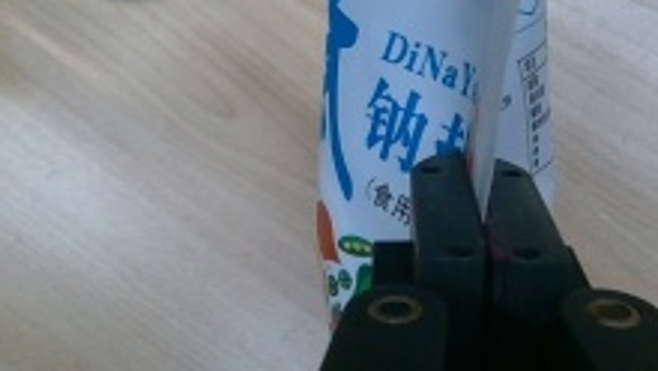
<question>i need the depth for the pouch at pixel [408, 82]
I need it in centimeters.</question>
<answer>Approx. 11.0 cm</answer>
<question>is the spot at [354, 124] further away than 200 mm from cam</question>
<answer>No</answer>
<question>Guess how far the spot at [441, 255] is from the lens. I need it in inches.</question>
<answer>Approx. 3.1 in</answer>
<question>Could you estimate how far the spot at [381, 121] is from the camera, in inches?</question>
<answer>Approx. 4.7 in</answer>
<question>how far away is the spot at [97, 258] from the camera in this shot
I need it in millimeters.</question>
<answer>Approx. 248 mm</answer>
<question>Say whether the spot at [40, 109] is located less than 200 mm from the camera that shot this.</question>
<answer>No</answer>
